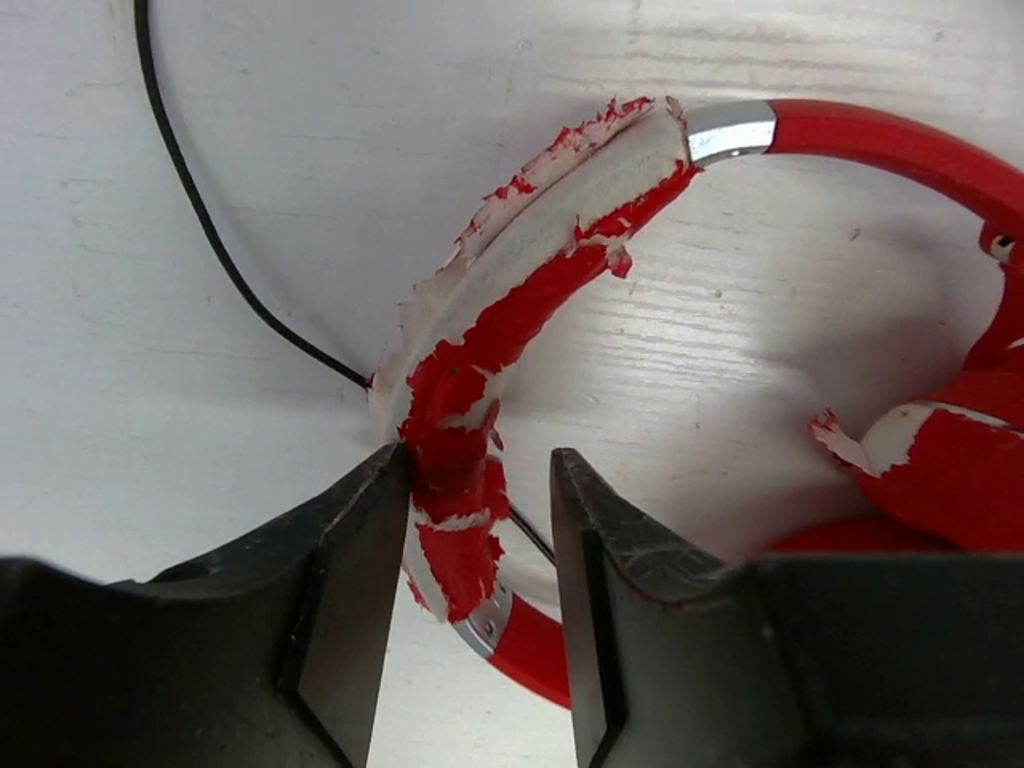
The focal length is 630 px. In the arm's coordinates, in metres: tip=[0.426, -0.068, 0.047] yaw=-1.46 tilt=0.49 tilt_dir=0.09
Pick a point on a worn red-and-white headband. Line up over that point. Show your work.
Worn red-and-white headband: pixel (528, 258)
Going straight down, the gripper lands at: (477, 460)
Offset right in the picture: about 0.011 m
Offset up in the picture: about 0.050 m
Picture right, in the arm's axes = (cos(yaw), sin(yaw)) = (cos(-1.46), sin(-1.46)) = (0.111, -0.994)
Picture up, in the arm's axes = (-sin(yaw), cos(yaw)) = (0.994, 0.111)
Move = offset right * picture right + offset up * picture up = 0.011 * (0.111, -0.994) + 0.050 * (0.994, 0.111) = (0.051, -0.005) m
Goal = tip + move = (0.426, -0.068) + (0.051, -0.005) = (0.477, -0.073) m
Distance to move = sqrt(0.051^2 + (-0.005)^2) = 0.051 m
Lined up already (within 0.02 m)? 0.051 >= 0.02, so no
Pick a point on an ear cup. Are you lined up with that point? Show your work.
Ear cup: pixel (944, 471)
Going straight down, the gripper lands at: (477, 460)
Offset right in the picture: about 0.105 m
Offset up in the picture: about 0.001 m
Picture right, in the arm's axes = (cos(yaw), sin(yaw)) = (cos(-1.46), sin(-1.46)) = (0.111, -0.994)
Picture up, in the arm's axes = (-sin(yaw), cos(yaw)) = (0.994, 0.111)
Move = offset right * picture right + offset up * picture up = 0.105 * (0.111, -0.994) + 0.001 * (0.994, 0.111) = (0.013, -0.104) m
Goal = tip + move = (0.426, -0.068) + (0.013, -0.104) = (0.439, -0.172) m
Distance to move = sqrt(0.013^2 + (-0.104)^2) = 0.105 m
Lined up (within 0.02 m)? 0.105 >= 0.02, so no
